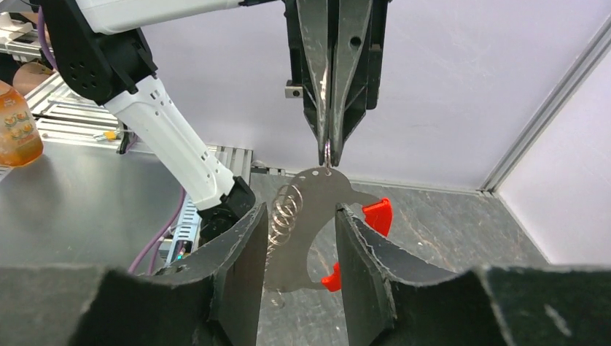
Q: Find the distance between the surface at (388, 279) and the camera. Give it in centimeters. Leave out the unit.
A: 6.4
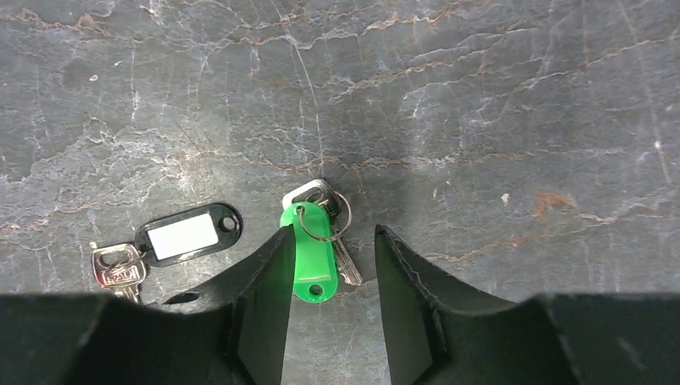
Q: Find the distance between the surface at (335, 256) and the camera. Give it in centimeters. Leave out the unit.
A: 15.9
